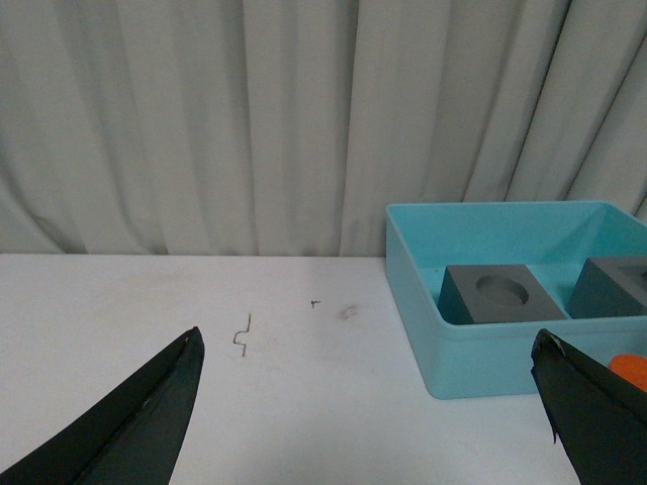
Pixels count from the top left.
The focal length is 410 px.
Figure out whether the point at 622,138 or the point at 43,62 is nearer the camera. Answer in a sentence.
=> From the camera's viewpoint, the closer of the point at 43,62 and the point at 622,138 is the point at 43,62.
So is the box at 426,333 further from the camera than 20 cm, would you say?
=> Yes
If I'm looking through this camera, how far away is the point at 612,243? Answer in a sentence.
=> Looking through the camera, the point at 612,243 is about 53.8 cm away.
